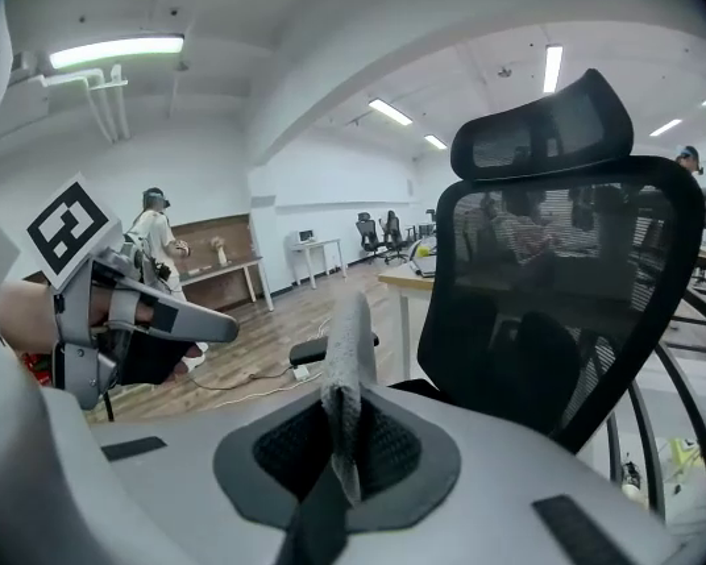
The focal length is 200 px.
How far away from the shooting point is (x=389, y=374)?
1.200 meters

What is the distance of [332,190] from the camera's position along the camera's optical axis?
3803 mm

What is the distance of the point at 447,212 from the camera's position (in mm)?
468

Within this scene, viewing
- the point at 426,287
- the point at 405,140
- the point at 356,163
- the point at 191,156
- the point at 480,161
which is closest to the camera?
the point at 480,161

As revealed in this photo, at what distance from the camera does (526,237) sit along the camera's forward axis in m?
0.277

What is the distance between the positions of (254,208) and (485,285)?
10.632ft

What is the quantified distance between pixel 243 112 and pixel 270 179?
1.171m

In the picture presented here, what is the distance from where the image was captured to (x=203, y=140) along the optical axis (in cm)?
204.2

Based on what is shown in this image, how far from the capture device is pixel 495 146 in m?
0.307

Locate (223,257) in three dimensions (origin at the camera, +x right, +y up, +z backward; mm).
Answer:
(-1901, 374, -2589)

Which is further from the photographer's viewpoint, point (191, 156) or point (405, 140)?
point (405, 140)

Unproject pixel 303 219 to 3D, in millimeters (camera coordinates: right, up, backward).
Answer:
(-903, 1166, -3498)

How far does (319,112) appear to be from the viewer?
159.6cm

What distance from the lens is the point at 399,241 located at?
4091 millimetres

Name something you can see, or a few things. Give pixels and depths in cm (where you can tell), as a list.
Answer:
- armrest [315,348]: 51.1 cm
- cloth [347,369]: 8.7 cm
- person [157,229]

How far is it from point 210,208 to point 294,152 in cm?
177.7

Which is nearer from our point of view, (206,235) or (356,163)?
(206,235)

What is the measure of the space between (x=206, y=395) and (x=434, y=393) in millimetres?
1504
